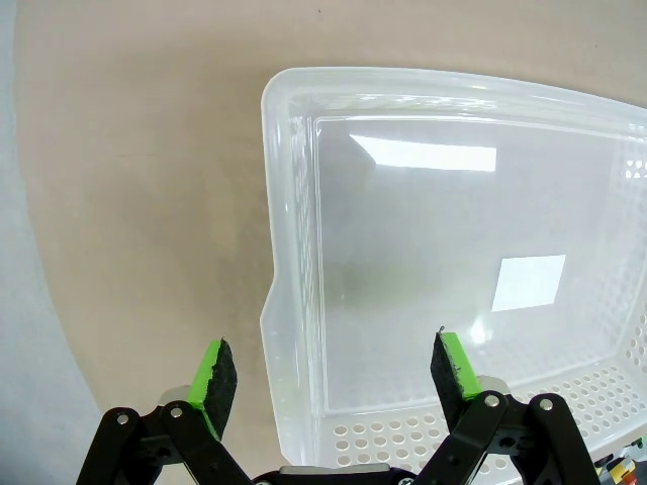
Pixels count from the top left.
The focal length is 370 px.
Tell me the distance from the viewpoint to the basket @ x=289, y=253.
10.6 cm
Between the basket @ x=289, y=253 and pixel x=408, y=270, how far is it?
10.0 cm
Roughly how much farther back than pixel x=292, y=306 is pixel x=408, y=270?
7.7 cm
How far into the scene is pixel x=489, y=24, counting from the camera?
14.4 cm
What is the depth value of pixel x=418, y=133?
16.3 cm
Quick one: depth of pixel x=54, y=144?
15.2 cm
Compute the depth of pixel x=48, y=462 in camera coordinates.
25.8 cm
